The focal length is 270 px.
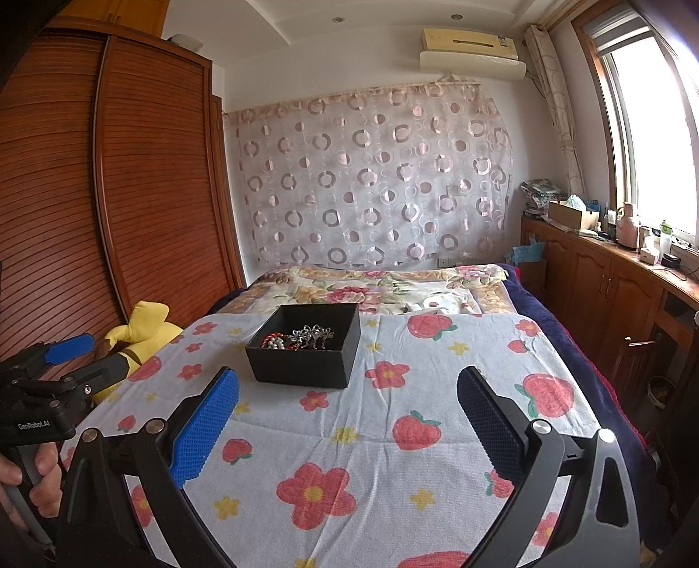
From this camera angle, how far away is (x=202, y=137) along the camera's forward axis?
1077 mm

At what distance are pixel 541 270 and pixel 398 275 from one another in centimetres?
107.7

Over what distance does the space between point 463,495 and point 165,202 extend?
1287mm

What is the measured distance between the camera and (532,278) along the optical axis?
1553mm

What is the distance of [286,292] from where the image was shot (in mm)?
1314

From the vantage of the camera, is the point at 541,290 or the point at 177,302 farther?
the point at 541,290

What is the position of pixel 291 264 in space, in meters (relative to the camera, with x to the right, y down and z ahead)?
(-0.509, -0.267, 2.378)

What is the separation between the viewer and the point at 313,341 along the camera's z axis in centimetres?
37.4

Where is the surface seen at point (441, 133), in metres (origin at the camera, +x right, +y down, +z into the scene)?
(0.724, -1.250, 1.735)

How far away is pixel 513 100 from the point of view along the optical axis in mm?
1474

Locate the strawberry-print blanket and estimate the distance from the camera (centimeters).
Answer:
[371, 459], 21.9 centimeters

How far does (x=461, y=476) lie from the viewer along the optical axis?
0.184 metres

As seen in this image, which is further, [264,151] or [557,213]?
[264,151]

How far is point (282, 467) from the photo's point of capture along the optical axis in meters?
0.216

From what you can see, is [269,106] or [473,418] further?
[269,106]

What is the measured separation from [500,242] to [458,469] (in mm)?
2201

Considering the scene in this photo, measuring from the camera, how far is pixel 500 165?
5.663 ft

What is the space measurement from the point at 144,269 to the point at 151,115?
2.187 feet
